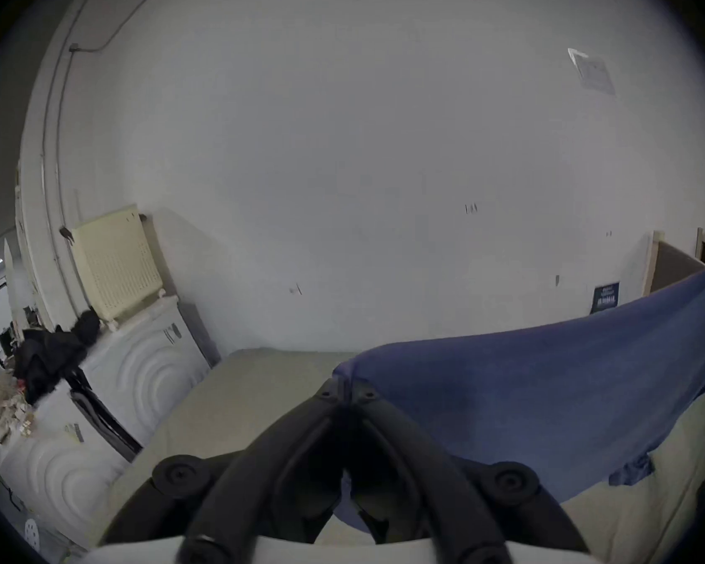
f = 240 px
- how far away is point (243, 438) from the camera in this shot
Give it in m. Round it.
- approximately 0.54 m
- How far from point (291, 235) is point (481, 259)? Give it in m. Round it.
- approximately 0.64 m
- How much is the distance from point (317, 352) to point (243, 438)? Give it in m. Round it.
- approximately 0.46 m
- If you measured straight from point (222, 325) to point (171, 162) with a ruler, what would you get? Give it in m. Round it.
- approximately 0.83 m
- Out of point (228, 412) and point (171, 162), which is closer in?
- point (228, 412)
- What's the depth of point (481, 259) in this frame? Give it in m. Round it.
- approximately 0.68 m
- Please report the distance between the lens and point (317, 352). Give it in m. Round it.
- approximately 0.94 m
